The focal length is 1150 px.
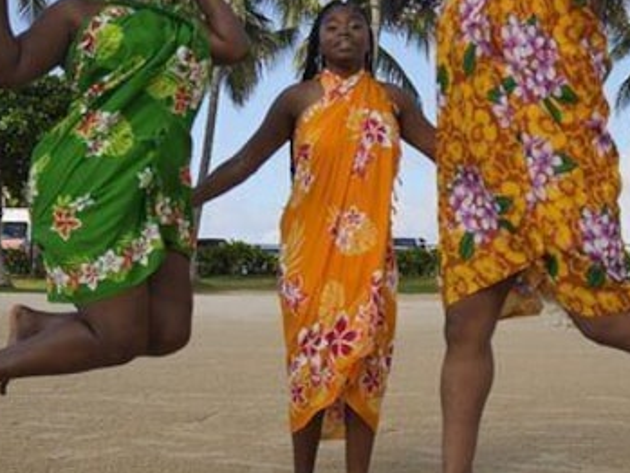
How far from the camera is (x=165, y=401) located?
24.3 feet

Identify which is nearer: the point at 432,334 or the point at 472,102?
the point at 472,102

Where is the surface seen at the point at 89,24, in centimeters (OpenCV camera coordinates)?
(-76, -71, 392)

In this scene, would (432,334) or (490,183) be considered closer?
(490,183)

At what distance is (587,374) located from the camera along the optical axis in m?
9.20

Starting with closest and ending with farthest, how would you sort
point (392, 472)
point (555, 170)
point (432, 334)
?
point (555, 170) < point (392, 472) < point (432, 334)

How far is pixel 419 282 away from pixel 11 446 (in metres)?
29.9

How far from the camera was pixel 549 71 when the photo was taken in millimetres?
3468

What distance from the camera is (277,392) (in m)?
7.94

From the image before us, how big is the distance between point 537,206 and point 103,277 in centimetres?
141

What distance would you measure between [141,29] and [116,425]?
3101 mm

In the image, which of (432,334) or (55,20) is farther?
(432,334)

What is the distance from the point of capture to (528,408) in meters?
7.14

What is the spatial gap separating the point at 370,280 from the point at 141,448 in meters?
2.15

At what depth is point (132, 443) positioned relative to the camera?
5811 millimetres

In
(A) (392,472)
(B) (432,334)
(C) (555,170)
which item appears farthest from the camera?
(B) (432,334)

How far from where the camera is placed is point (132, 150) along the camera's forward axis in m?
3.83

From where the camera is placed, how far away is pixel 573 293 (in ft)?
11.2

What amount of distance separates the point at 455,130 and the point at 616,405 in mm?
4159

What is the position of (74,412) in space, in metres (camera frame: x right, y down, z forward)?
(-1.41, 1.04, 6.91)

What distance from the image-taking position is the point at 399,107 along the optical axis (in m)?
4.23

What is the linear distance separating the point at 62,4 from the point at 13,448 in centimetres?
252

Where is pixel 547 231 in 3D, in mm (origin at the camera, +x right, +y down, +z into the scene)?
(699, -13, 3408)
